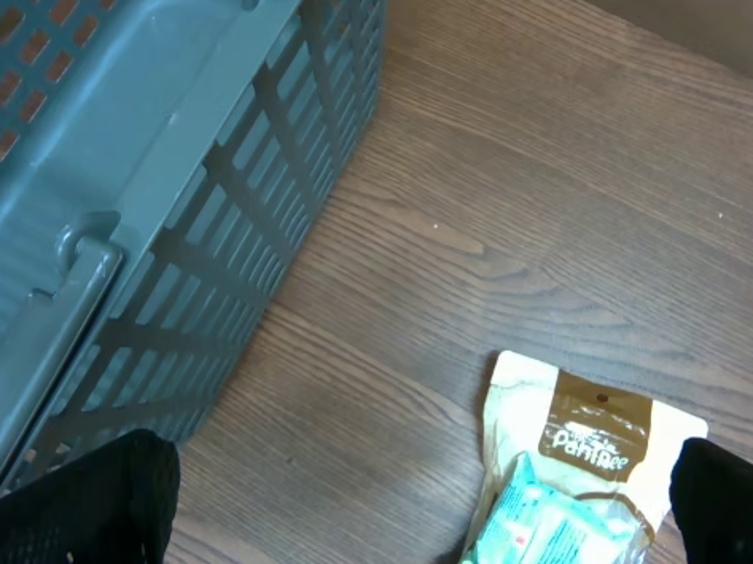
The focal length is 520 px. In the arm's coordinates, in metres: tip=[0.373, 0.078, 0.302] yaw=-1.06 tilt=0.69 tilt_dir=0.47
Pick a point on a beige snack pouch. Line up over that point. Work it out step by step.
Beige snack pouch: pixel (585, 438)
Spot straight below the gripper: (402, 414)
Error right in the picture ≈ 0.125 m
Error up in the picture ≈ -0.015 m
Picture right, in the arm's axes = (cos(yaw), sin(yaw)) = (cos(-1.06), sin(-1.06)) = (0.489, -0.872)
Picture up, in the arm's axes = (-sin(yaw), cos(yaw)) = (0.872, 0.489)
Move = error right · picture right + error up · picture up = 0.125 · (0.489, -0.872) + (-0.015) · (0.872, 0.489) = (0.048, -0.116) m
Goal = tip + move = (0.373, 0.078) + (0.048, -0.116) = (0.421, -0.038) m
Length of the move = √(0.048² + (-0.116)²) = 0.126 m
Lined up before the move (within 0.02 m)? 0.126 ≥ 0.02, so no
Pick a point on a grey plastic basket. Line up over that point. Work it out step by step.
Grey plastic basket: pixel (139, 118)
Spot straight below the gripper: (402, 414)
Error right in the picture ≈ -0.223 m
Error up in the picture ≈ 0.236 m
Picture right, in the arm's axes = (cos(yaw), sin(yaw)) = (cos(-1.06), sin(-1.06)) = (0.489, -0.872)
Picture up, in the arm's axes = (-sin(yaw), cos(yaw)) = (0.872, 0.489)
Move = error right · picture right + error up · picture up = -0.223 · (0.489, -0.872) + 0.236 · (0.872, 0.489) = (0.097, 0.310) m
Goal = tip + move = (0.373, 0.078) + (0.097, 0.310) = (0.470, 0.388) m
Length of the move = √(0.097² + 0.310²) = 0.325 m
Lined up before the move (within 0.02 m)? 0.325 ≥ 0.02, so no
